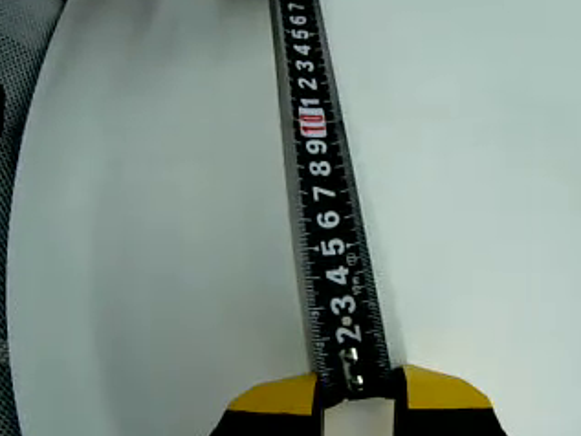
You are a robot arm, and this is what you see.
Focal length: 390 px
Query: Give me the direct distance from pixel <493, 68> to the blade at <321, 169>.
Result: 4 inches.
Query: distance from camera to pixel <306, 310>?
Result: 5 inches.
Query: Estimate depth: pixel <493, 68>.
Result: 6 inches.
Query: Any idea how far pixel <470, 54> is from pixel <532, 389>?
Result: 6 inches.
Query: Which one is closer to the lens, pixel <512, 239> or pixel <470, 54>, in this image?
Result: Pixel <512, 239>.
Query: How far from the camera would you say pixel <532, 389> is?
Result: 4 inches.
Query: Find the real distance, not the image one, between pixel <451, 2> and pixel <512, 239>.
Result: 5 inches.
